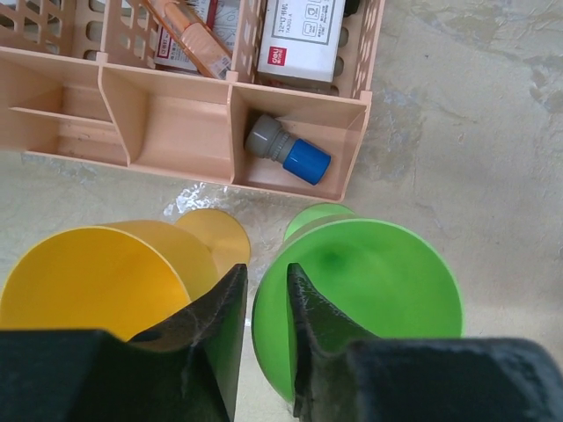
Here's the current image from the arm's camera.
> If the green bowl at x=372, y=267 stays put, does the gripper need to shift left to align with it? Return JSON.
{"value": false}
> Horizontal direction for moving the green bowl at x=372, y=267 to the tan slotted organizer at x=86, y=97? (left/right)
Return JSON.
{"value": "left"}
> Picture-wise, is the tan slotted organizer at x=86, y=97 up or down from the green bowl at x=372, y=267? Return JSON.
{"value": "up"}
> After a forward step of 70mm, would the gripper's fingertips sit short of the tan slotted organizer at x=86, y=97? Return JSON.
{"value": true}
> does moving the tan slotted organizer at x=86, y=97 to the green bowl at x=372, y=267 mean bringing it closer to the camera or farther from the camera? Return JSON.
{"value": "closer"}
